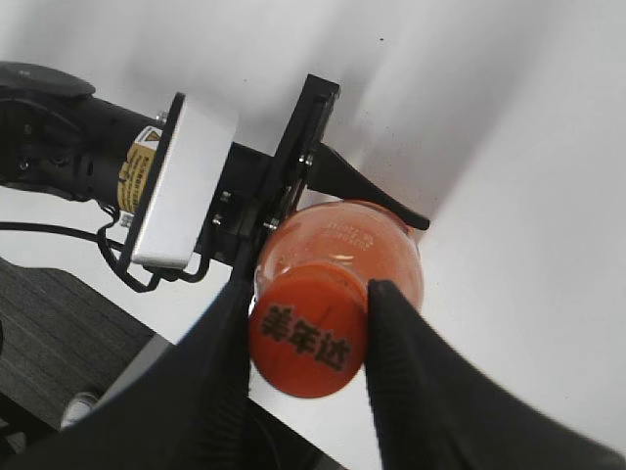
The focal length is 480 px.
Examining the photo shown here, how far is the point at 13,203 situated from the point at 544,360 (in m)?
0.438

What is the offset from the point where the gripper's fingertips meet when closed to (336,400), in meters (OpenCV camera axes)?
(0.018, 0.114, 0.245)

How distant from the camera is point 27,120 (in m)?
0.248

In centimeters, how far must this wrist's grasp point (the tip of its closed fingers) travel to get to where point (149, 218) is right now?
9.3

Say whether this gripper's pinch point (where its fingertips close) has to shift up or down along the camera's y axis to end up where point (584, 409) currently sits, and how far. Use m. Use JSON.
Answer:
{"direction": "down", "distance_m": 0.106}

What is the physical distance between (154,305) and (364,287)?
1.018 ft

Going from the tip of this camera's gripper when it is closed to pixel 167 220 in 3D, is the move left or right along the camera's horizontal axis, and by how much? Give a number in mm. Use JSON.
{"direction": "left", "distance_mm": 56}

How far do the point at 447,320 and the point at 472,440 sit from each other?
29.6 cm

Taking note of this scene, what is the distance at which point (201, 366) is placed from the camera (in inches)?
3.18

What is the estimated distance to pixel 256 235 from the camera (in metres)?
0.243

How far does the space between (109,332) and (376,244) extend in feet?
4.286

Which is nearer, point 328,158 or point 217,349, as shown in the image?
point 217,349

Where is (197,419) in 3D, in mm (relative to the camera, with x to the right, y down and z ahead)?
(-16, 28, 67)

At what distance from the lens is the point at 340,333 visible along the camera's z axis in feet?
0.366

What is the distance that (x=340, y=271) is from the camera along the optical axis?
0.121 metres

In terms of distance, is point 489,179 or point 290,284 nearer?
point 290,284

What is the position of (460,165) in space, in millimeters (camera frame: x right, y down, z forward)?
(100, -35, 332)

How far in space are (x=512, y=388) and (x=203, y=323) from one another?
306 millimetres

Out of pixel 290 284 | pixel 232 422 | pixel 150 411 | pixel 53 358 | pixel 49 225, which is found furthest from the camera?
pixel 53 358

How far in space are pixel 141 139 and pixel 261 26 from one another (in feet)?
0.488

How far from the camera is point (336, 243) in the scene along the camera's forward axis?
148 mm

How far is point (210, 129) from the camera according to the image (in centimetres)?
18.5

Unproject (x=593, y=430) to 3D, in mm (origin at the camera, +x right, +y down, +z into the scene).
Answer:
(189, 145, 328)

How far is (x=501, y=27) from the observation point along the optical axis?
318mm

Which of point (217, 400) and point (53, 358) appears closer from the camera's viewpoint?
point (217, 400)

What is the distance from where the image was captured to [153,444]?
0.198 ft

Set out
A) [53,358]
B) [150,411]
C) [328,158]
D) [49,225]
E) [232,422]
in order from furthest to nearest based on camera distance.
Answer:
[53,358] → [49,225] → [328,158] → [232,422] → [150,411]
